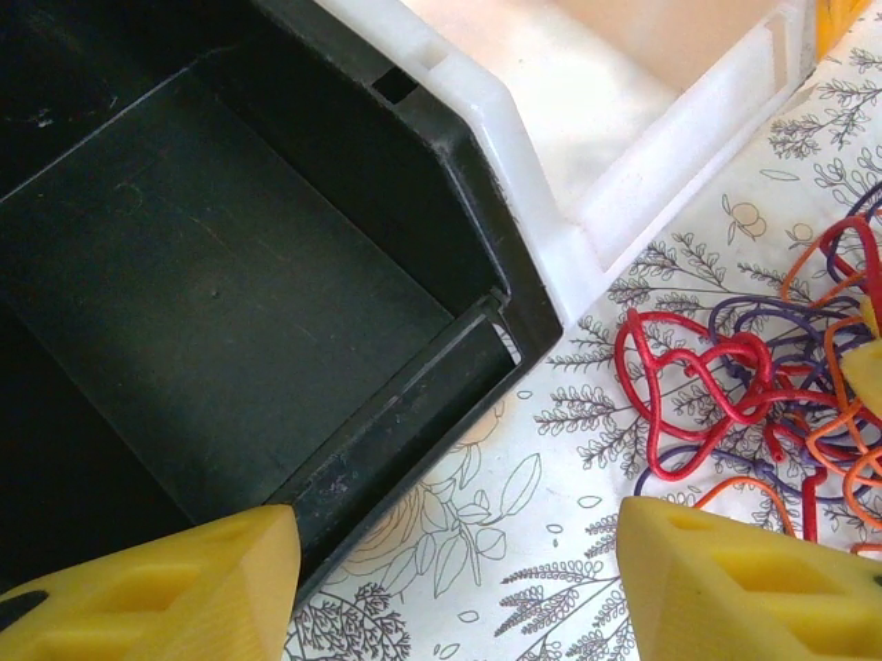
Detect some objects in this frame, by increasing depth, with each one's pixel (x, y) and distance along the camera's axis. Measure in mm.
orange cord: [852, 475]; 155 mm
orange cord: [812, 439]; 157 mm
purple cord: [761, 467]; 163 mm
purple cord: [809, 343]; 174 mm
black plastic bin: [248, 260]; 176 mm
white plastic bin: [596, 121]; 194 mm

